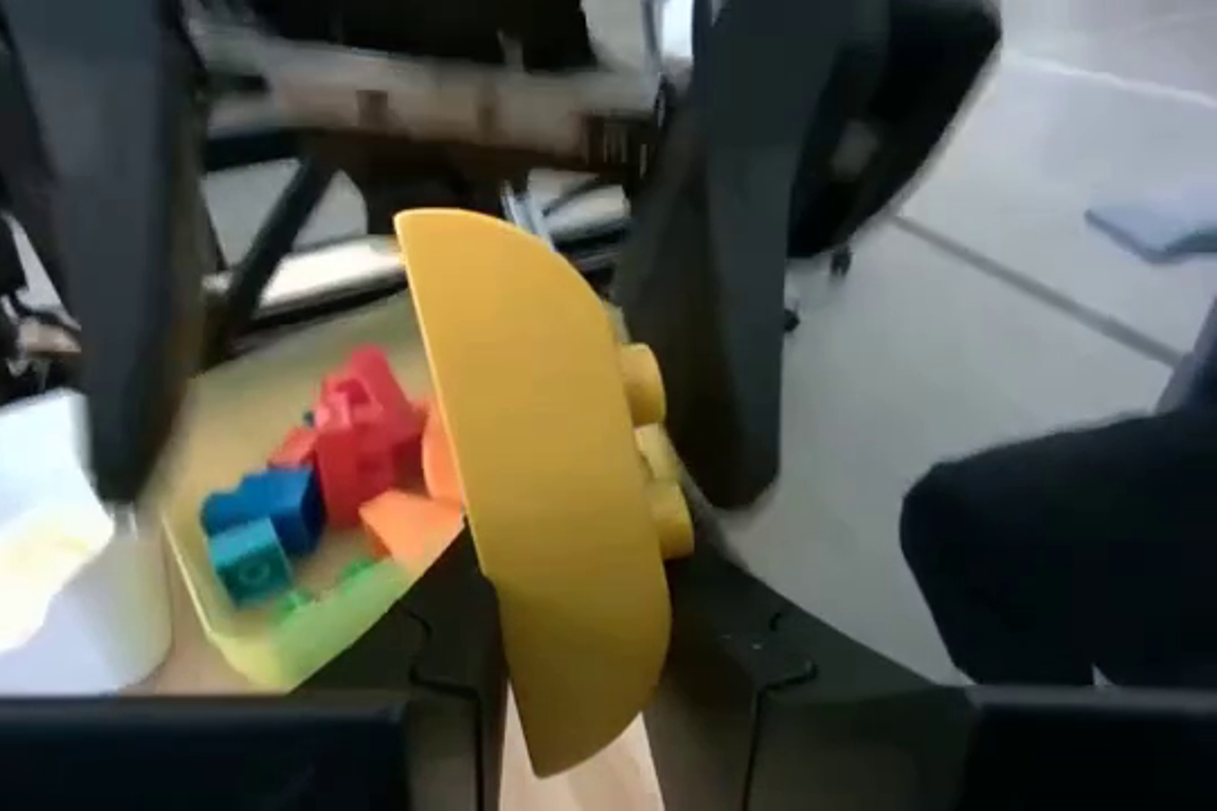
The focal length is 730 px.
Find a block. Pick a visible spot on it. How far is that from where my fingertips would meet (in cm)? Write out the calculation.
Where the fingertips would meet: at (569, 540), depth ≈ 11.0 cm
Block: at (249, 555), depth ≈ 33.7 cm
Ahead = object depth - fingertip depth = 33.7 - 11.0 = 22.7 cm
Right of the fingertips ≈ -12.7 cm
Down from the fingertips ≈ 4.7 cm
Straight-line distance = √(ahead² + right² + down²) = √(22.7² + (-12.7)² + 4.7²) = 26.4 cm
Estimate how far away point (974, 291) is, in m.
2.075
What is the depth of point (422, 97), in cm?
12.1
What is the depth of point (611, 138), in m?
0.130
